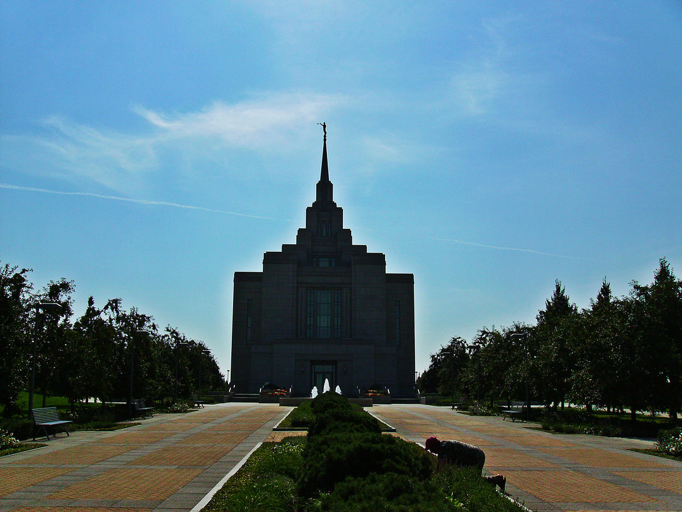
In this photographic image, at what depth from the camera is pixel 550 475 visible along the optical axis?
1319cm

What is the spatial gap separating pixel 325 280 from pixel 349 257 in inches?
194

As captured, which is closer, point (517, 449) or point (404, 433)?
point (517, 449)

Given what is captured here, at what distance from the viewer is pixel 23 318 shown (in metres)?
25.8

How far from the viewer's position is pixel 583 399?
82.8ft

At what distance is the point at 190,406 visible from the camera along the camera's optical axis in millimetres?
40875

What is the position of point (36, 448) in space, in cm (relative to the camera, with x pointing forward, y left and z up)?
(1723, 891, -562)

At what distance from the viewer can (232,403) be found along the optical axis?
5278 cm

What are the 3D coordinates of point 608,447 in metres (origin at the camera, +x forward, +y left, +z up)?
(19.05, -8.63, -6.17)

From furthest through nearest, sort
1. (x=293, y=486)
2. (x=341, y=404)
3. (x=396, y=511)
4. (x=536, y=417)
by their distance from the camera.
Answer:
1. (x=536, y=417)
2. (x=341, y=404)
3. (x=293, y=486)
4. (x=396, y=511)

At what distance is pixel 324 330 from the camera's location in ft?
231

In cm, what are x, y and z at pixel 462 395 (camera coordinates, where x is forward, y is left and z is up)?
(4247, -876, -1007)

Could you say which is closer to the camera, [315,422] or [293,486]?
[293,486]

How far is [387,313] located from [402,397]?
1395 centimetres

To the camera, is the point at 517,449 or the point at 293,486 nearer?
the point at 293,486

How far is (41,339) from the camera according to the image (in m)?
26.6

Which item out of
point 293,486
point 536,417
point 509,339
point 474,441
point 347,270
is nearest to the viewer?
point 293,486

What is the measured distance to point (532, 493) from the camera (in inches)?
436

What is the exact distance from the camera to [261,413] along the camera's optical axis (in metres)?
35.0

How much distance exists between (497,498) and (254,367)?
60.6 m

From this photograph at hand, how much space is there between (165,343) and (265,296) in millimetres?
24157

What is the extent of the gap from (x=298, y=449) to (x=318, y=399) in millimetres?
9378

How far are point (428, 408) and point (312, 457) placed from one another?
35.9m
